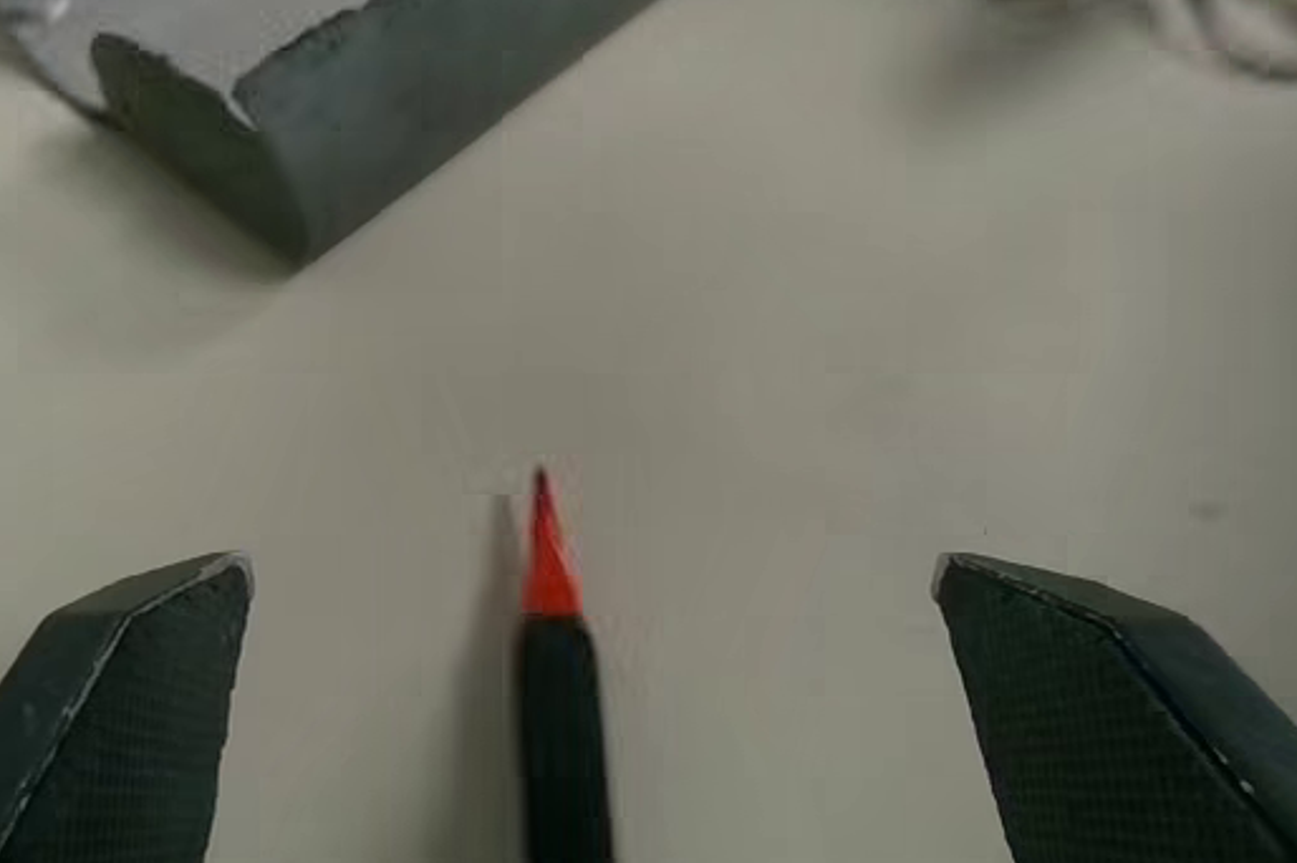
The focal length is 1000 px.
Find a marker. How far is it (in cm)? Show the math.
Pixel: (569, 773)
Edge pixels: (524, 789), (607, 782)
Size in pixels = sqrt((607 - 524)^2 + (789 - 782)^2) = 83 px
Physical size ≈ 1.1 cm
Depth = focal length * physical size / size in pixels = 1000 * 1.1 / 83 = 13.3 cm
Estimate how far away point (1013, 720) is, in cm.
8.7
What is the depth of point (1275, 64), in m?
0.245
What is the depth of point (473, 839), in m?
0.139
